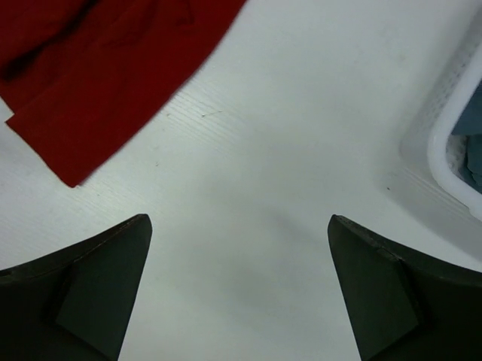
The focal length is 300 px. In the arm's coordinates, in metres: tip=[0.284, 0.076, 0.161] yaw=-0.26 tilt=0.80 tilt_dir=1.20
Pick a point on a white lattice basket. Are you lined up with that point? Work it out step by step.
White lattice basket: pixel (432, 152)
Going straight down, the gripper lands at: (223, 190)
Offset right in the picture ≈ 0.153 m
Offset up in the picture ≈ 0.036 m
Picture right, in the arm's axes = (cos(yaw), sin(yaw)) = (cos(-0.26), sin(-0.26)) = (0.966, -0.257)
Picture up, in the arm's axes = (-sin(yaw), cos(yaw)) = (0.257, 0.966)
Move = offset right × picture right + offset up × picture up = 0.153 × (0.966, -0.257) + 0.036 × (0.257, 0.966) = (0.157, -0.005) m
New position = tip + move = (0.284, 0.076) + (0.157, -0.005) = (0.441, 0.071) m
Length of the move = √(0.157² + (-0.005)²) = 0.157 m
Lined up (within 0.02 m)? 0.157 ≥ 0.02, so no
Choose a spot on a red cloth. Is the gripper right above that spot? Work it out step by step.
Red cloth: pixel (91, 68)
Going straight down, the gripper lands at: (223, 190)
Offset right in the picture ≈ -0.124 m
Offset up in the picture ≈ 0.120 m
Picture right, in the arm's axes = (cos(yaw), sin(yaw)) = (cos(-0.26), sin(-0.26)) = (0.966, -0.257)
Picture up, in the arm's axes = (-sin(yaw), cos(yaw)) = (0.257, 0.966)
Move = offset right × picture right + offset up × picture up = -0.124 × (0.966, -0.257) + 0.120 × (0.257, 0.966) = (-0.089, 0.148) m
New position = tip + move = (0.284, 0.076) + (-0.089, 0.148) = (0.195, 0.224) m
Length of the move = √((-0.089)² + 0.148²) = 0.173 m
Lined up (within 0.02 m)? 0.173 ≥ 0.02, so no
